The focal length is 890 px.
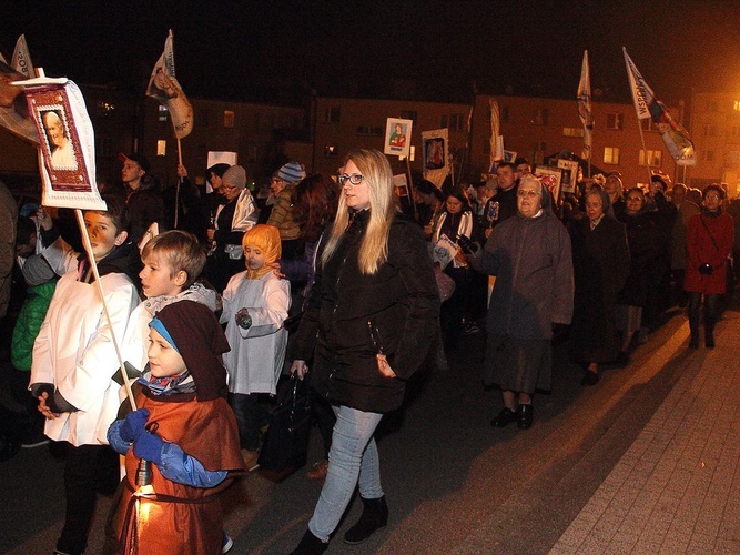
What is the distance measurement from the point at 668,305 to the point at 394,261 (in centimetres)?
1270

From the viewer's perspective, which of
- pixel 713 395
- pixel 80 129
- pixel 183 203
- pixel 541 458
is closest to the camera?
pixel 80 129

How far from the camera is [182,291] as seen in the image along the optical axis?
4406 mm

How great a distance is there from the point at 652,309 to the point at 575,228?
3.84 m

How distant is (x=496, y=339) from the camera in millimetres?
7808

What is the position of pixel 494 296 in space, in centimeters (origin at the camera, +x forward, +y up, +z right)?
(780, -17, 109)

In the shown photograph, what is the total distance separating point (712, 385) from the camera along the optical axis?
884cm

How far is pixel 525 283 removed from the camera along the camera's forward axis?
7.54 meters

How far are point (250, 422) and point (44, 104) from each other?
11.3 feet

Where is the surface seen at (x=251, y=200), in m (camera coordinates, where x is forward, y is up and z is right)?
(8.58, 0.74, -1.14)

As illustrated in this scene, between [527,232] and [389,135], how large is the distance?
5645 mm

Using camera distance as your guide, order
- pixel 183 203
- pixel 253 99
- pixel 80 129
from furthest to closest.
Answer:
pixel 253 99
pixel 183 203
pixel 80 129

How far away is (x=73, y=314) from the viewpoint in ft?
14.8

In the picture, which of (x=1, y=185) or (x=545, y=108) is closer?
(x=1, y=185)

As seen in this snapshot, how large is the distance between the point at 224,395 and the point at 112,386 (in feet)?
2.89

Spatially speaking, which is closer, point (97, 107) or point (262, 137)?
point (97, 107)

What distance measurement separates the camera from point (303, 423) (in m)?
5.75

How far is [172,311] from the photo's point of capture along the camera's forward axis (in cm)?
367

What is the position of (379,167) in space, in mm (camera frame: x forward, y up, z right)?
(4629, 573, 52)

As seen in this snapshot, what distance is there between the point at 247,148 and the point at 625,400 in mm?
69790

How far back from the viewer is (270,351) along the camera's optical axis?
6.50 metres

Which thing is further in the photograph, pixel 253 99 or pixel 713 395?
pixel 253 99

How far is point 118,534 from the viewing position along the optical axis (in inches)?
146
